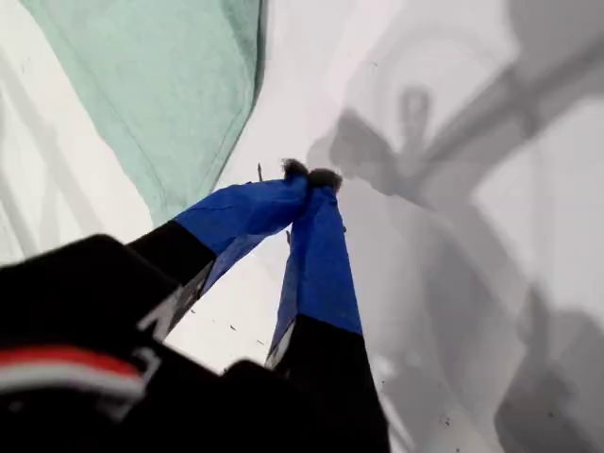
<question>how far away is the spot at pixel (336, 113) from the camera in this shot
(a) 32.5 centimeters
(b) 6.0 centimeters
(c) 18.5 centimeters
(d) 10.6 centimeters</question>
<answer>c</answer>
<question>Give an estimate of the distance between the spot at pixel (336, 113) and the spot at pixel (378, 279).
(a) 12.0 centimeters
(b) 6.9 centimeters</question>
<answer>b</answer>
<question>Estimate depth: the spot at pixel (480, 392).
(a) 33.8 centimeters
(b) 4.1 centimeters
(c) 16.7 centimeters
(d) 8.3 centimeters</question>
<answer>c</answer>
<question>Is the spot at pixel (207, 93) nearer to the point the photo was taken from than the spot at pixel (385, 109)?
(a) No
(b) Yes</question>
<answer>a</answer>
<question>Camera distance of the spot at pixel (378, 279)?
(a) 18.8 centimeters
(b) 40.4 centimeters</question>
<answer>a</answer>
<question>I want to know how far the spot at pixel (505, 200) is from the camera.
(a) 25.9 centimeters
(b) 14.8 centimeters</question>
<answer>b</answer>
